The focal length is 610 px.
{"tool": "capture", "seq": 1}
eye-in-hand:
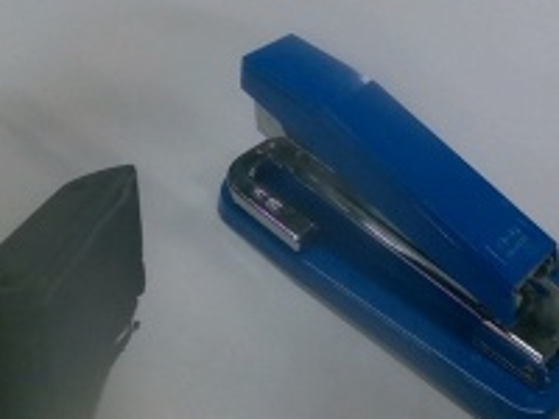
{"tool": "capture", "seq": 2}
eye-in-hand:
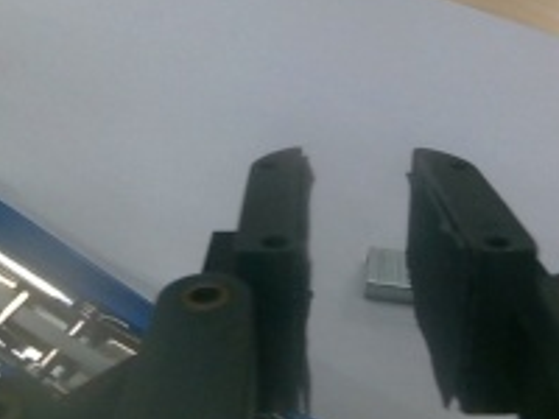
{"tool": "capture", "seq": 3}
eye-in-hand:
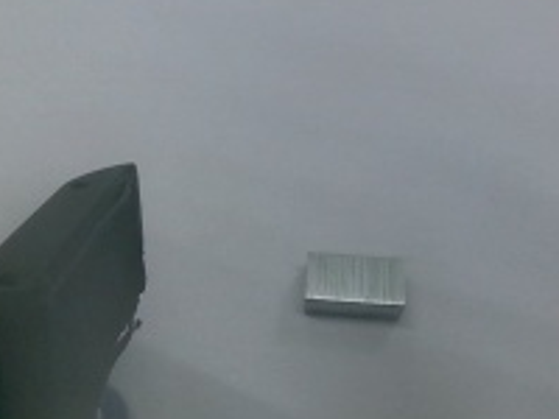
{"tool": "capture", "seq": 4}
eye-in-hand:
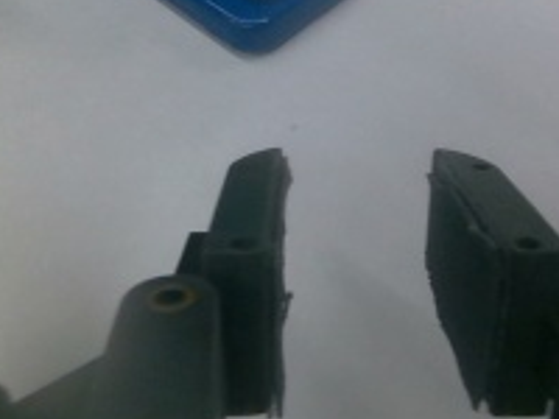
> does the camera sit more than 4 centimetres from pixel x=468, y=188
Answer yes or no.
Yes
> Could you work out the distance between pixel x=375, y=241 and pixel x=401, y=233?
Around 0.6 centimetres
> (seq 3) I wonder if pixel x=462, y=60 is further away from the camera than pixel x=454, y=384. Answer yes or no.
Yes
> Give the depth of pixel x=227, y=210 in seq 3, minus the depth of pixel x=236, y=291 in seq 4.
8.8 centimetres
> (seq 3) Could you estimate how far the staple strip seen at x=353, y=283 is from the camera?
Around 14.7 centimetres
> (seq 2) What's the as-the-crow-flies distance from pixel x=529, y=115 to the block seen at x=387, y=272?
Around 9.6 centimetres
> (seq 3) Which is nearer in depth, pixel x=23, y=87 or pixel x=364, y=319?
Pixel x=364, y=319
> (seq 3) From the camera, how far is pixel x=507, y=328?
Around 14.9 centimetres
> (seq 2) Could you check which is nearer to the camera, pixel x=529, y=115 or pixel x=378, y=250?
Pixel x=378, y=250
